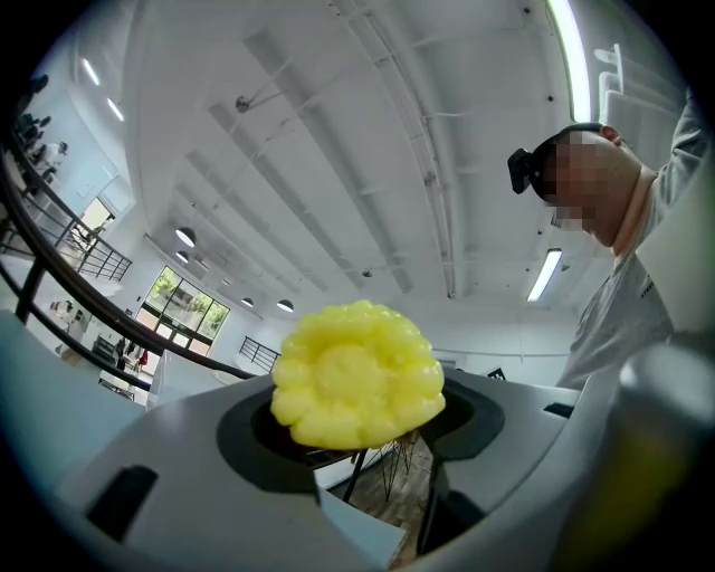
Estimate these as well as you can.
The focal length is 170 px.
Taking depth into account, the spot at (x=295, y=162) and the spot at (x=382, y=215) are 5 feet apart.
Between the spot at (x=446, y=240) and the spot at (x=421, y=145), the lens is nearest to the spot at (x=421, y=145).
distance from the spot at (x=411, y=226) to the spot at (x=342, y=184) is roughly 4 feet
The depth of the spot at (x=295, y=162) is 7 feet.
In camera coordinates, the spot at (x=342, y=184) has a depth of 7 feet.
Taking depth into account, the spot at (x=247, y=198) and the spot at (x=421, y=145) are 11 feet apart.
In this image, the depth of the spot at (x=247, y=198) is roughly 10 feet.
